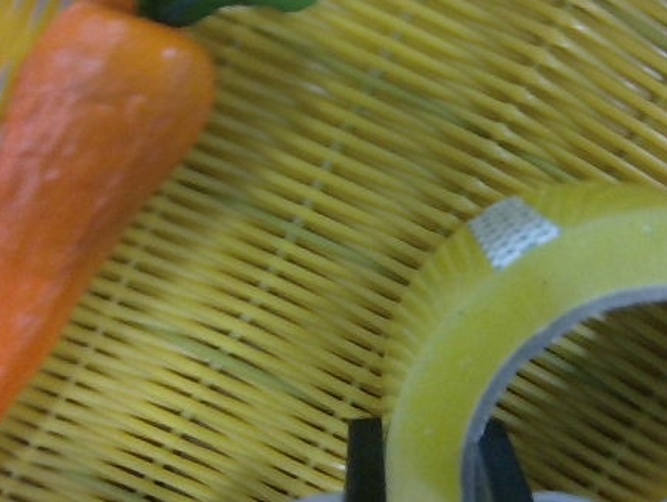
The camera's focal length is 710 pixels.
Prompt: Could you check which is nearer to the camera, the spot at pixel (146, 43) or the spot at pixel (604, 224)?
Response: The spot at pixel (604, 224).

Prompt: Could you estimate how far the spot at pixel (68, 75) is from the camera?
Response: 15.3 centimeters.

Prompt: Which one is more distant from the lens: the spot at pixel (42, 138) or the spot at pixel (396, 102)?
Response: The spot at pixel (396, 102).

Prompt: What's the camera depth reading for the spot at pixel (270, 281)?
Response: 19.5 centimeters.

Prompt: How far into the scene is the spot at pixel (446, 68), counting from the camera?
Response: 18.1 centimeters.

